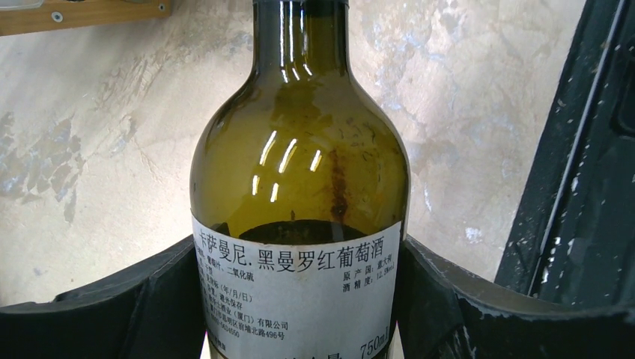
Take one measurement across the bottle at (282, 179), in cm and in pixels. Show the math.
True size ~ 6.6 cm
Opposite edges: (191, 179), (409, 179)
Size in pixels = 409 - 191 = 218 px
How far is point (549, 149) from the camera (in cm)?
24.0
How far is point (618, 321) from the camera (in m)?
0.038
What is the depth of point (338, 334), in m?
0.091
